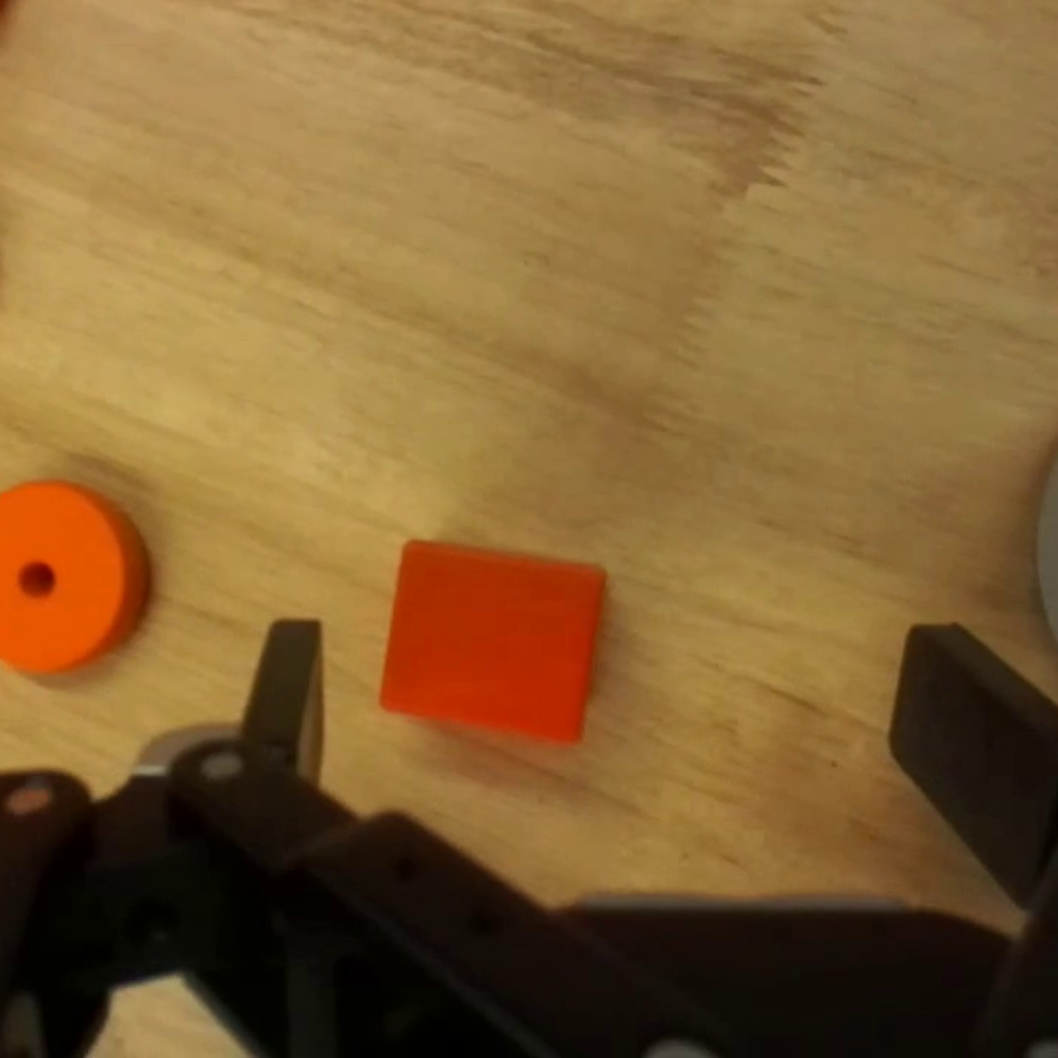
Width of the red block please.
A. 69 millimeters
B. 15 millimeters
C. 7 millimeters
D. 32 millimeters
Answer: D
